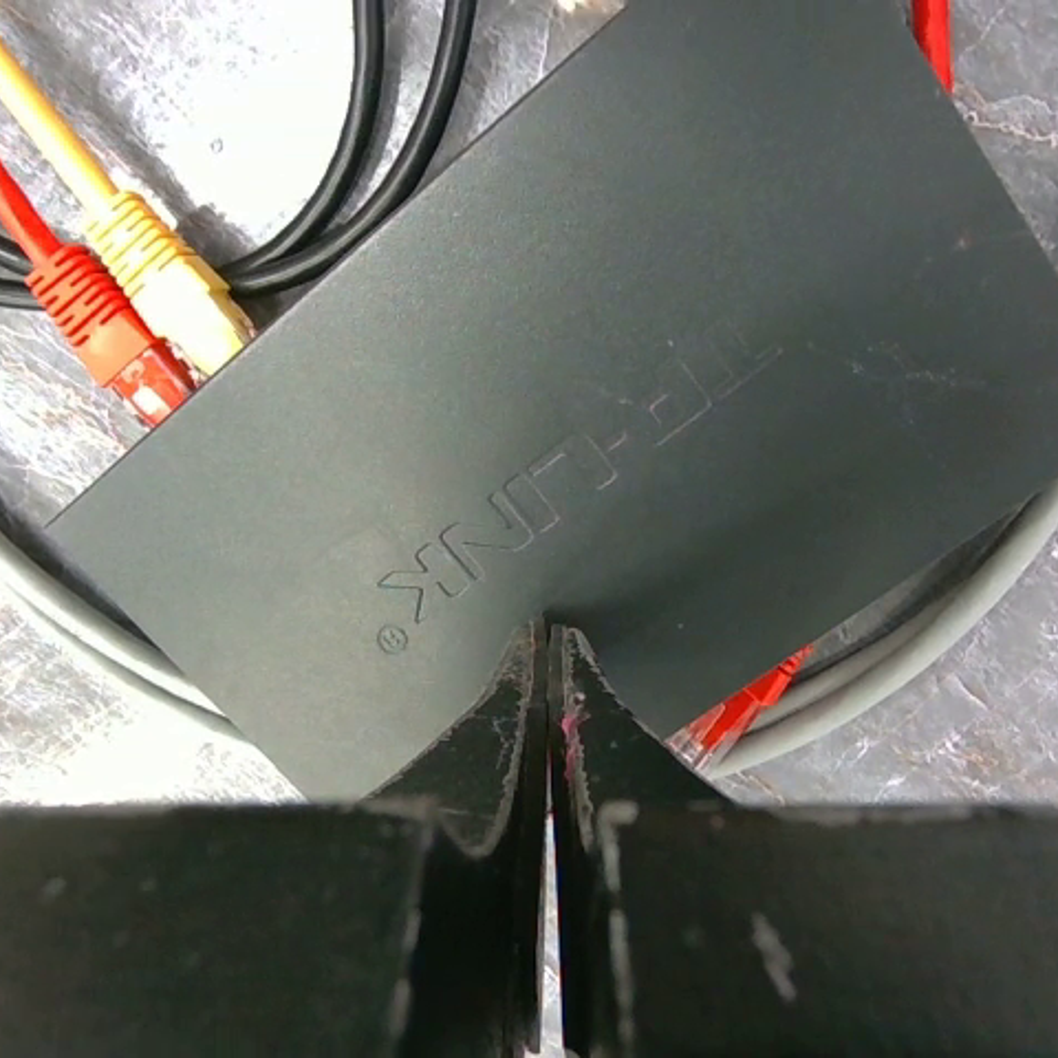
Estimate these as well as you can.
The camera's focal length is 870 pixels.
max dimension of the yellow plug at (166, 281) (inches)	1.2
the yellow plug at (166, 281) - width (inches)	0.5
viewer distance to the yellow plug at (166, 281) (inches)	5.6
